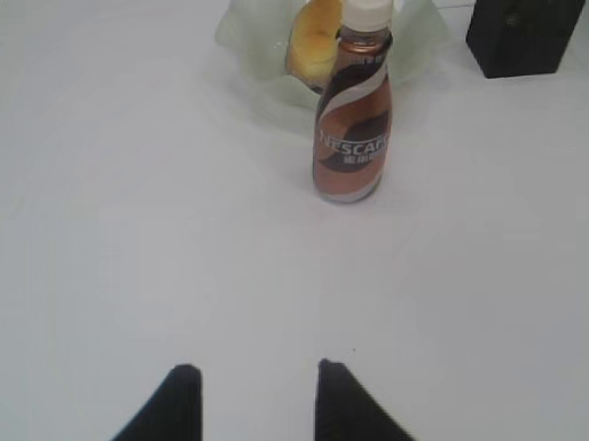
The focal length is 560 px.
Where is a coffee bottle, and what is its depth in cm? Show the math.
Position in the image: (353, 113)
Edges: (322, 96), (391, 104)
Apparent size = √((391 − 322)² + (104 − 96)²) = 69 px
Real size ≈ 5.0 cm
Distance = focal length × real size / apparent size = 560 × 5.0 / 69 = 40.6 cm
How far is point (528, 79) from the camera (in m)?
0.57
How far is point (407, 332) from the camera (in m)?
0.39
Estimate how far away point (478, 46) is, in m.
0.58
